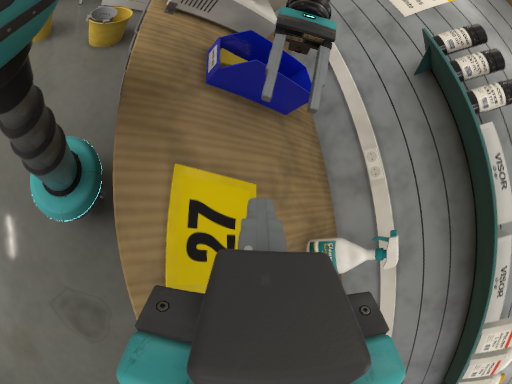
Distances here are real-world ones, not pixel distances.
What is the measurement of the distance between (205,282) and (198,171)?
214 mm

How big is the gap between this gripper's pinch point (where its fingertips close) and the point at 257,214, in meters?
0.03

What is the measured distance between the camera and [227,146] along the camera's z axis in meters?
0.43

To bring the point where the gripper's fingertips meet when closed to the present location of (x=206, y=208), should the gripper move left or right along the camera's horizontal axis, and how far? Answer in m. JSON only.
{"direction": "left", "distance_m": 0.099}

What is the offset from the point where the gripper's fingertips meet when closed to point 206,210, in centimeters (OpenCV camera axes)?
(-9.9, 2.2, 19.3)

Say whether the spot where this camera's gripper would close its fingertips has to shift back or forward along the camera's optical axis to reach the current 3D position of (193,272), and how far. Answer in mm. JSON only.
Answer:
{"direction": "forward", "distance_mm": 149}

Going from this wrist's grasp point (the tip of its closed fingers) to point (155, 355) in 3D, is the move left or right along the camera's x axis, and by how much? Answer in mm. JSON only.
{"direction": "left", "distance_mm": 30}

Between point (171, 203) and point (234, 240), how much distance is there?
5.88 inches

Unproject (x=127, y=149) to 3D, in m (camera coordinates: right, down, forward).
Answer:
(-0.226, -0.075, 0.283)

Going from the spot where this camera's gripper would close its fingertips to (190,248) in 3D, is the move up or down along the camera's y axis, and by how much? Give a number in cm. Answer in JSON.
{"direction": "down", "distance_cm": 8.9}

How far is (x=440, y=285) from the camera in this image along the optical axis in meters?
0.38

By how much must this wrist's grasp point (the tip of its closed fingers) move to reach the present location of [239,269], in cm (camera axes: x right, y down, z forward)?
(-0.8, 0.5, -12.6)

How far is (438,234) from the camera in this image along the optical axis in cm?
40.7

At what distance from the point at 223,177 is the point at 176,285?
0.769 ft

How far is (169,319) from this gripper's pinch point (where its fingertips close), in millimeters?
129

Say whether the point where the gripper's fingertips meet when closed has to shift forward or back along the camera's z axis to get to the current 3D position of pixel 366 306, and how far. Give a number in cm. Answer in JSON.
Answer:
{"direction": "back", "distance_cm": 11.7}

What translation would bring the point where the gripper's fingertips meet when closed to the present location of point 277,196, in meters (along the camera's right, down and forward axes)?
(0.053, -0.001, 0.342)

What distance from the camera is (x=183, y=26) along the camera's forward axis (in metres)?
0.40

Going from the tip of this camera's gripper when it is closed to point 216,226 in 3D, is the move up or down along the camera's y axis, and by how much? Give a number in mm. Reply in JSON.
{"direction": "down", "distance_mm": 54}

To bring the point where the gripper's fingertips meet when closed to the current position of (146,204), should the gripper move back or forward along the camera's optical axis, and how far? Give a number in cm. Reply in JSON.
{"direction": "forward", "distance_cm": 12.5}
